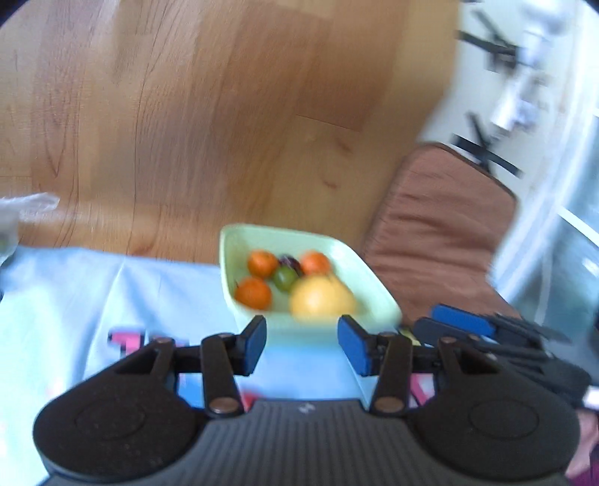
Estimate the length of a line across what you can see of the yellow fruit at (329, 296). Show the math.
True span: about 6.1 cm
Endpoints: (289, 299), (353, 295)
Apparent span = sqrt((353 - 289)^2 + (299 - 295)^2) = 64 px
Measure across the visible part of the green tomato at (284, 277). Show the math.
True span: about 2.8 cm
Endpoints: (277, 288), (291, 268)
Apparent span = sqrt((291 - 277)^2 + (288 - 268)^2) = 24 px
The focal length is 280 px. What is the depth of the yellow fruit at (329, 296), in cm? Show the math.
Depth = focal length * true span / apparent span = 280 * 6.1 / 64 = 26.7 cm
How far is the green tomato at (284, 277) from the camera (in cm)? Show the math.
Depth = focal length * true span / apparent span = 280 * 2.8 / 24 = 32.7 cm
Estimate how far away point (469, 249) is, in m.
0.496
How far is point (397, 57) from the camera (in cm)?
25.6
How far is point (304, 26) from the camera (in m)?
0.221
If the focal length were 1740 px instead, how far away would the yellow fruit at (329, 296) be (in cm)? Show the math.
Depth = focal length * true span / apparent span = 1740 * 6.1 / 64 = 165.8 cm
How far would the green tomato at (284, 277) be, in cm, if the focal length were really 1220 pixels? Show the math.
Depth = focal length * true span / apparent span = 1220 * 2.8 / 24 = 142.3 cm
